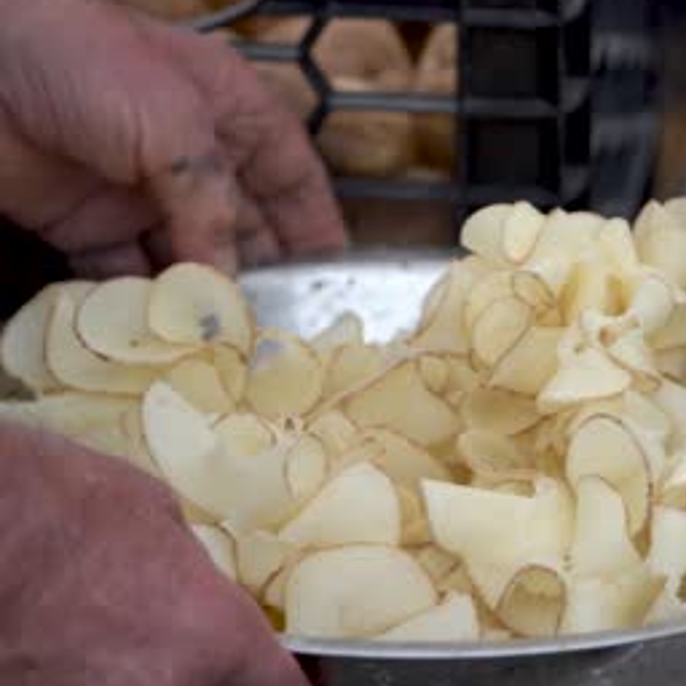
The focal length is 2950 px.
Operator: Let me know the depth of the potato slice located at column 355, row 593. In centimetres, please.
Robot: 111.6 cm
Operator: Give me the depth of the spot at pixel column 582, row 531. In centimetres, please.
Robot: 114.4 cm
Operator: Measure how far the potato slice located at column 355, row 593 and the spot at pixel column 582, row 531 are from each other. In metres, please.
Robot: 0.093 m
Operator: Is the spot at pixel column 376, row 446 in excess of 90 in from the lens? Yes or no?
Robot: no
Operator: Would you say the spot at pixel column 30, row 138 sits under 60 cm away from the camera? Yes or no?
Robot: no
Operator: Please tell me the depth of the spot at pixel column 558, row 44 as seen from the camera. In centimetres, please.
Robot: 152.9 cm
